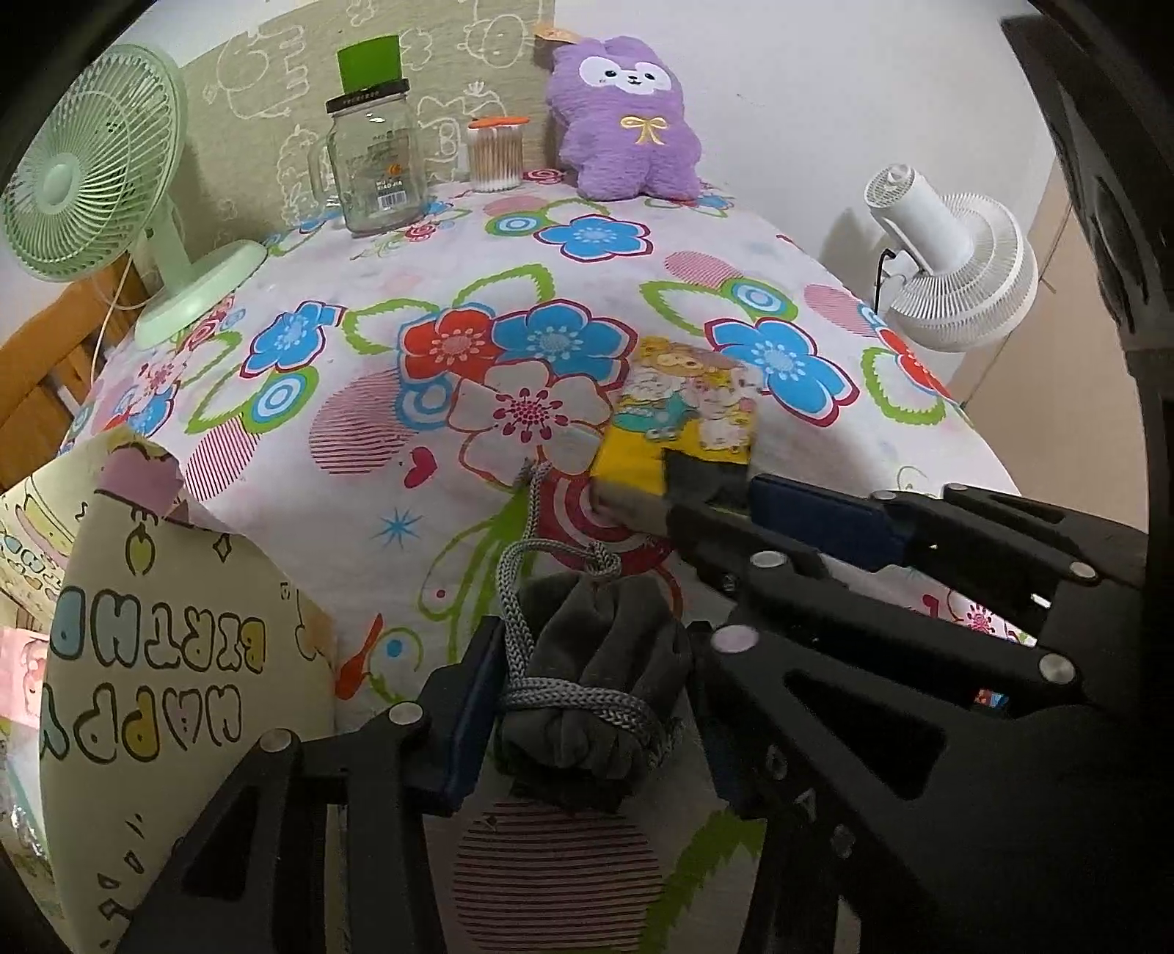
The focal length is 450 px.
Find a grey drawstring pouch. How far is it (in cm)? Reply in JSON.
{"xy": [596, 650], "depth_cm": 10.1}
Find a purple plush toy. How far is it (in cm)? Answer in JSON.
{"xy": [629, 140], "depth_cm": 29.3}
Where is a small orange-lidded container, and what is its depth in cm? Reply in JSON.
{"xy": [495, 137], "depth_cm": 30.2}
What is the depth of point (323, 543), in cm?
14.6
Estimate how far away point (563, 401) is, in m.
0.185
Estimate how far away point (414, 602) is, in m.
0.136
